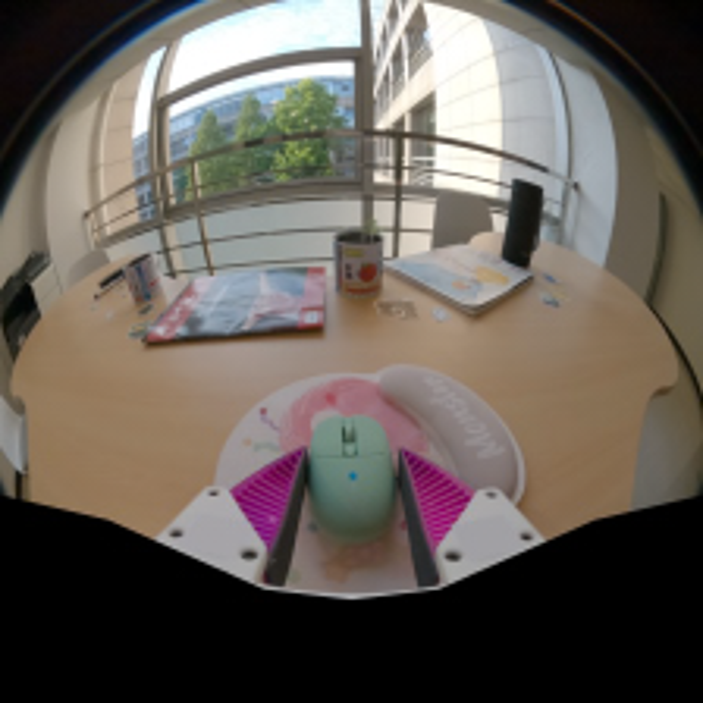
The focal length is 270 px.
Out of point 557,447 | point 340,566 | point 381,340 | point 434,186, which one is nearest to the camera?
point 340,566

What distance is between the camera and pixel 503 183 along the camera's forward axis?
137.2 centimetres

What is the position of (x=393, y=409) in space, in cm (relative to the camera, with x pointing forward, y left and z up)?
(23.9, -3.7, -5.2)

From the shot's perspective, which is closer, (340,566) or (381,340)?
(340,566)

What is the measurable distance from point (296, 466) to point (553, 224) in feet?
7.613

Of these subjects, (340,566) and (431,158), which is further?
(431,158)

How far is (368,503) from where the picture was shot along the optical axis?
0.132 m

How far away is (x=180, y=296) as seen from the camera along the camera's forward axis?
0.422 m

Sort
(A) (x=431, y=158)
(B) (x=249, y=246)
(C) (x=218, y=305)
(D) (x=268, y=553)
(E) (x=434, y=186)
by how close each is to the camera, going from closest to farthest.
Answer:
(D) (x=268, y=553), (C) (x=218, y=305), (A) (x=431, y=158), (E) (x=434, y=186), (B) (x=249, y=246)

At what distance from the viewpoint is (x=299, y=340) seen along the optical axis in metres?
0.324

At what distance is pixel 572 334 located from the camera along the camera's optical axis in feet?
1.105

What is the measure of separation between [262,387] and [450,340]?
0.225 metres

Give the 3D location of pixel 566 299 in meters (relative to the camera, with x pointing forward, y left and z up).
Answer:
(0.429, -0.443, 0.105)

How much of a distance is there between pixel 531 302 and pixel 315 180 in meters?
1.554

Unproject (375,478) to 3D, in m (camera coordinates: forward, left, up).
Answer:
(0.141, -0.013, -0.071)

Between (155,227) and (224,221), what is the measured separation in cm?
67.9

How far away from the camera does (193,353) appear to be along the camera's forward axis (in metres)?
0.308

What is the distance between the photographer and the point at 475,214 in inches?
45.64

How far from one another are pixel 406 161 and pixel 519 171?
91.3 cm

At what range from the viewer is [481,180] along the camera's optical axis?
136.9 centimetres

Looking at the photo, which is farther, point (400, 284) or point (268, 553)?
point (400, 284)

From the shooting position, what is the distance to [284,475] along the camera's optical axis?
0.124m

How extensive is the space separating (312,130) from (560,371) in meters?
1.702
